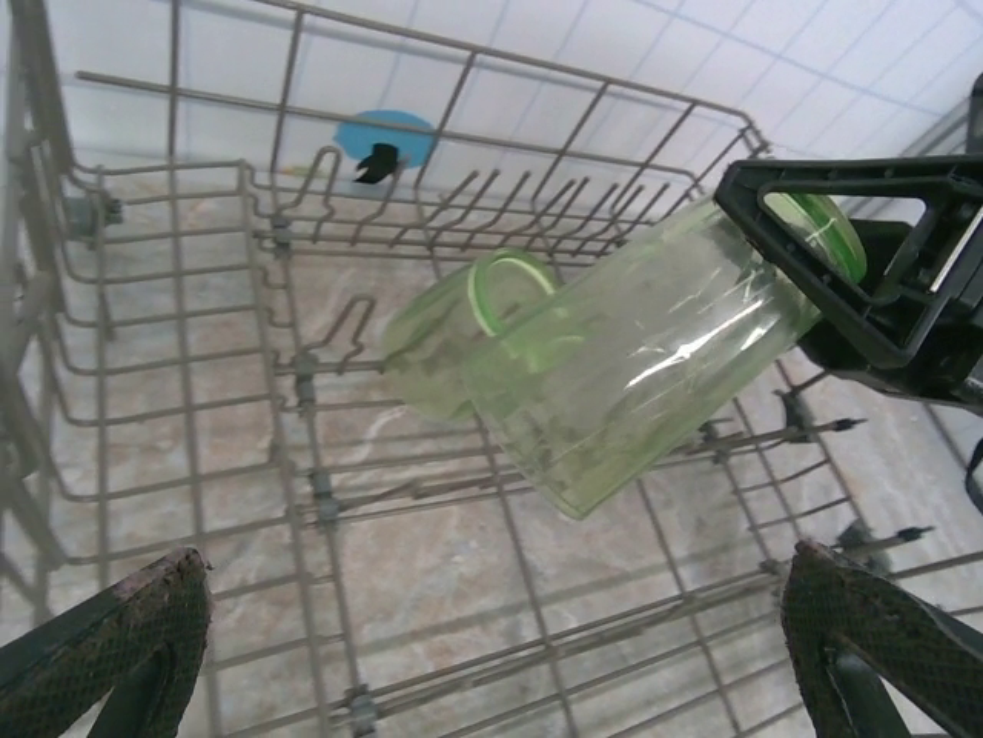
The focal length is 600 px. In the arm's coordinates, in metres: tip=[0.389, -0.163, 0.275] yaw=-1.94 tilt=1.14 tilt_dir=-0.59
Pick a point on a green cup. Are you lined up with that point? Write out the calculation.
Green cup: pixel (661, 371)
Where the gripper would land if lowered straight down: (269, 720)
Gap right in the image ≈ 0.080 m
Gap up in the image ≈ 0.088 m
Image right, in the arm's axes = (cos(yaw), sin(yaw)) = (cos(-1.94), sin(-1.94)) = (-0.361, -0.933)
Image up, in the arm's axes = (-sin(yaw), cos(yaw)) = (0.933, -0.361)
Move = gap right × image right + gap up × image up = 0.080 × (-0.361, -0.933) + 0.088 × (0.933, -0.361) = (0.053, -0.106) m
Goal = tip + move = (0.389, -0.163) + (0.053, -0.106) = (0.442, -0.269) m
Length of the move = √(0.053² + (-0.106)²) = 0.119 m
Lined up (within 0.02 m)? 0.119 ≥ 0.02, so no
